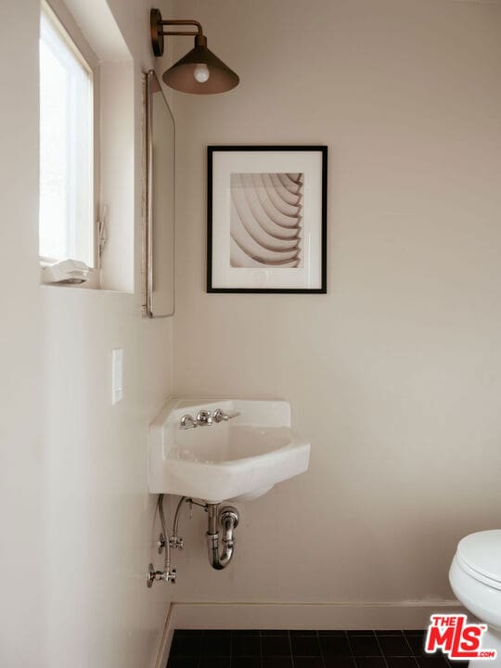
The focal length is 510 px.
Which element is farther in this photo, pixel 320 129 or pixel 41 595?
pixel 320 129

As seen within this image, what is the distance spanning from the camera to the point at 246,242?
2039mm

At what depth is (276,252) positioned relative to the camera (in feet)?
6.69

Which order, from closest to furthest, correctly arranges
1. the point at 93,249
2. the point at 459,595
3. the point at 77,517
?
the point at 77,517 < the point at 93,249 < the point at 459,595

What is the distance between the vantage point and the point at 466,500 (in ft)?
6.84

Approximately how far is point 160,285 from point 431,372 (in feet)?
3.75

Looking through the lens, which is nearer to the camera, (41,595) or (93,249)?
(41,595)

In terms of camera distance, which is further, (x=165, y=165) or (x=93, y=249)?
(x=165, y=165)

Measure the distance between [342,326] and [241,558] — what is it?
102cm

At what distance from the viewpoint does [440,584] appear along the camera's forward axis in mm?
2082

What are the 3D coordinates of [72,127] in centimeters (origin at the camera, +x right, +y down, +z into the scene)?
(-41, -48, 119)

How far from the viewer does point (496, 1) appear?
2.02 meters

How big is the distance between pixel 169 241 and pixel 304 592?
1.49 meters

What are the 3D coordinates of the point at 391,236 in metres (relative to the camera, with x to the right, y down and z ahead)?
(0.56, -0.39, 2.04)

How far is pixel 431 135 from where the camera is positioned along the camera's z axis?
2.04 metres

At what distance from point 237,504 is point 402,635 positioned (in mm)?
831

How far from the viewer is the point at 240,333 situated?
2.07 meters

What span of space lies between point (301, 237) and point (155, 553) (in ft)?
4.16

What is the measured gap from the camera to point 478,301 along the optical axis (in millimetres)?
2061

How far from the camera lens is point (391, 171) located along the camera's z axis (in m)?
2.04

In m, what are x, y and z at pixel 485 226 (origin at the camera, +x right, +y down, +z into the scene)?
(0.93, -0.43, 2.05)

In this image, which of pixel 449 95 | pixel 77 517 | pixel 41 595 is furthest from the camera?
pixel 449 95

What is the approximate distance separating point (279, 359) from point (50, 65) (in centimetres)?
132
